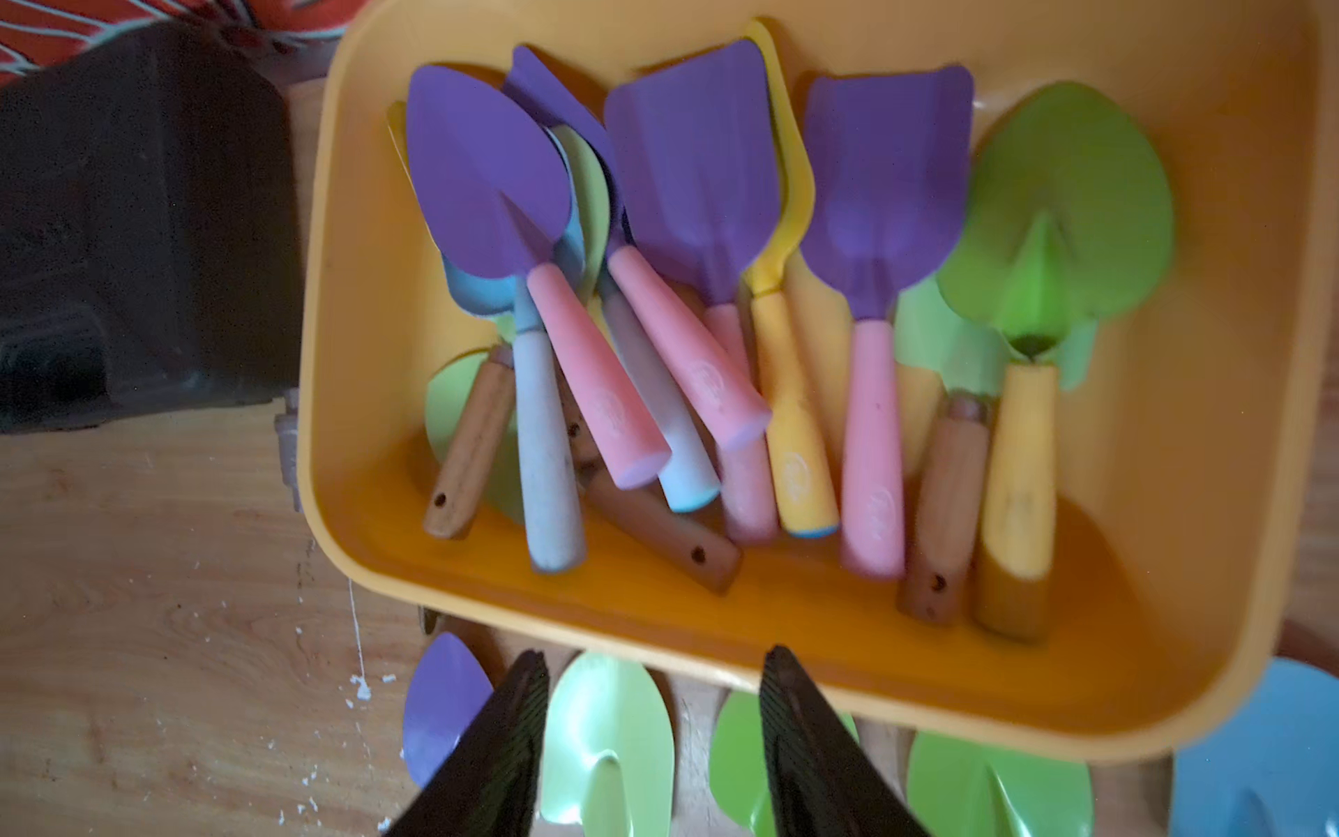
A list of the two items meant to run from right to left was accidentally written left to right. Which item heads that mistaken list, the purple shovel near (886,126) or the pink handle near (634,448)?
The pink handle.
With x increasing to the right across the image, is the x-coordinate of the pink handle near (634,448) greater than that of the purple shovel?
No.
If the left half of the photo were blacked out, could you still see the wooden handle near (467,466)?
No.
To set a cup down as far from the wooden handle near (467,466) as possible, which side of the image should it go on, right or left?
Right.
